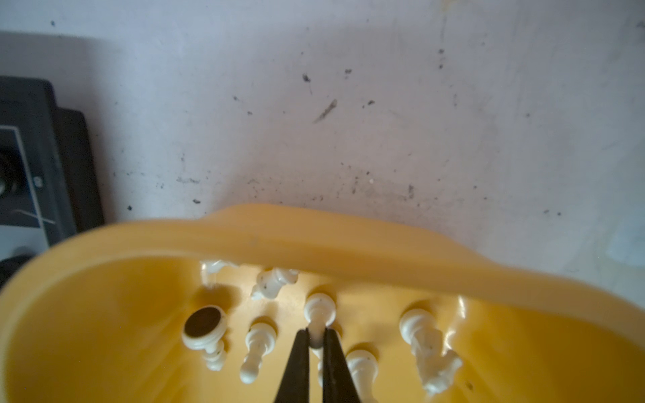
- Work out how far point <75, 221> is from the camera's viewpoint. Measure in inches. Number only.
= 3.4
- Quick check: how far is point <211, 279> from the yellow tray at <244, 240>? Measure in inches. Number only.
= 3.4
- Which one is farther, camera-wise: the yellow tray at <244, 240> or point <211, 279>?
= point <211, 279>
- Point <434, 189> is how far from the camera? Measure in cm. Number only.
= 10.0
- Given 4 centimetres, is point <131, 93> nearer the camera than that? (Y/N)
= N
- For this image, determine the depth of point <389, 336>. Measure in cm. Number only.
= 11.6
